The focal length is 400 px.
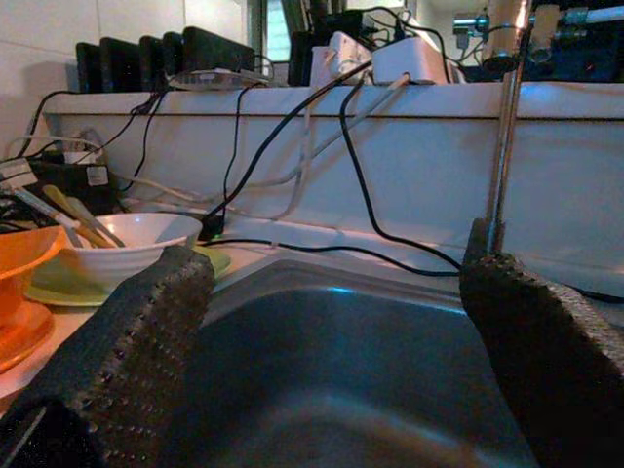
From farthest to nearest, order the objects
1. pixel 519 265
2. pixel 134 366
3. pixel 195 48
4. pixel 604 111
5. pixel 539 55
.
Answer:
pixel 195 48, pixel 604 111, pixel 539 55, pixel 519 265, pixel 134 366

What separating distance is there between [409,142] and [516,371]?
0.432 metres

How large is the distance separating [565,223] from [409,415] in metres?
0.282

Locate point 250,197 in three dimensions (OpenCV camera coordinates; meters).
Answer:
(-0.095, -0.049, 0.623)

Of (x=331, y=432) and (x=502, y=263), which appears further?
(x=331, y=432)

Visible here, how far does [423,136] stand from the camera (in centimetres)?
47.3

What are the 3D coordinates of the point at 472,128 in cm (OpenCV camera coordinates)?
(18.6, -11.4, 44.6)

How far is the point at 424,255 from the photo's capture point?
19.66 inches

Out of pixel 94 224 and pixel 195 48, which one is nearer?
pixel 94 224

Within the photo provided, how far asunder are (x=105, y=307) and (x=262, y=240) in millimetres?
546

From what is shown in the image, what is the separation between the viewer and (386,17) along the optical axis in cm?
54.1

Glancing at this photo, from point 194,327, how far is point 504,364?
68mm

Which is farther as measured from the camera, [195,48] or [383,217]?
[195,48]

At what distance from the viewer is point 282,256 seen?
0.561 metres

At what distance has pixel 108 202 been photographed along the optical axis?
0.740 metres

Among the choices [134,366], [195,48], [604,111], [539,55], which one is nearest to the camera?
[134,366]

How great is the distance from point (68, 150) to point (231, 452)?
0.673 m

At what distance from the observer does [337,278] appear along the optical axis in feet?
1.614

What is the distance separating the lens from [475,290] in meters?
0.094

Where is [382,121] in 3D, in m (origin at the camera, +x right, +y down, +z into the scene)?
(0.092, -0.135, 0.494)

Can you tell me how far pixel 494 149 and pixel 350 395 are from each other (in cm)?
33.0

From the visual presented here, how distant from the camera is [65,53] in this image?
0.860m

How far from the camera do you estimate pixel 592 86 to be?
0.382 metres
